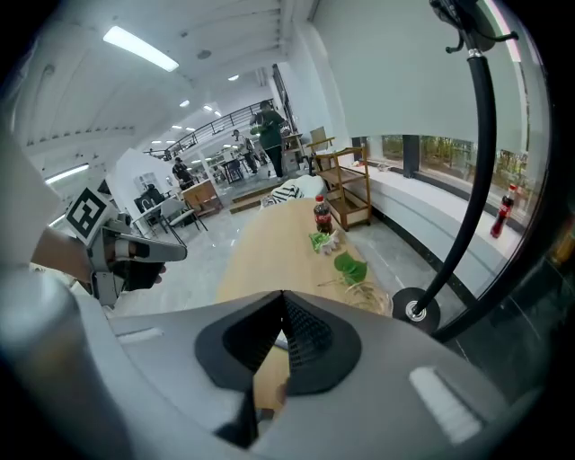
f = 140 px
larger camera distance the cola bottle located at (322,216) or the point at (360,298): The cola bottle located at (322,216)
larger camera distance the point at (354,160) or the point at (217,200): The point at (217,200)
larger camera distance the point at (237,206) or the point at (262,230): The point at (237,206)
larger camera distance the point at (328,132) or the point at (400,161): The point at (328,132)
direct distance the point at (237,206)–the cola bottle located at (322,216): 7.3 feet
distance the point at (400,161) to the point at (328,132): 3.2 feet
